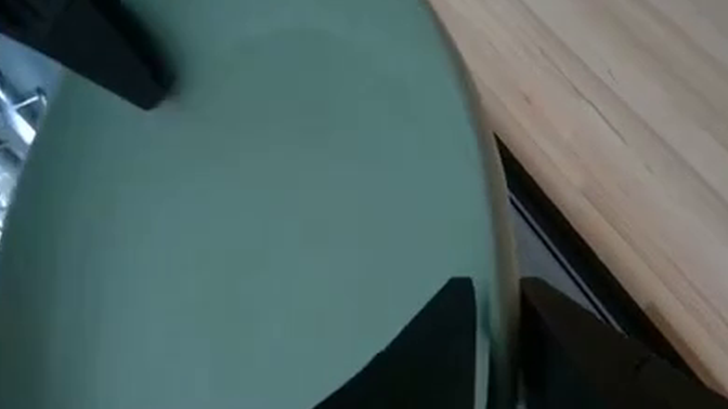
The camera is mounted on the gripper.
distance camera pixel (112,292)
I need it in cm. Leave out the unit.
21.7

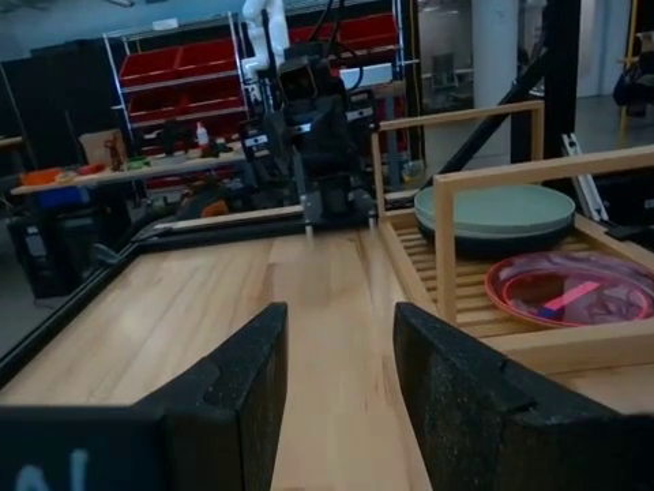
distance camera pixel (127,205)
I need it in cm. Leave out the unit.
320.2

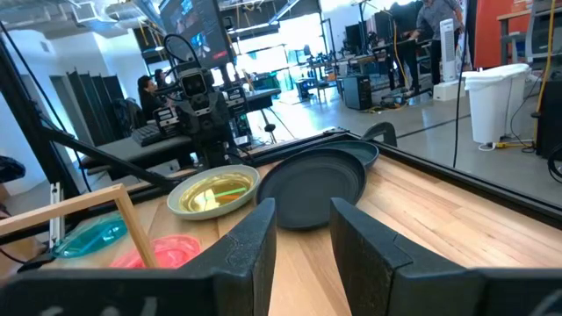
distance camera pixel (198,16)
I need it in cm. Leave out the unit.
110.4

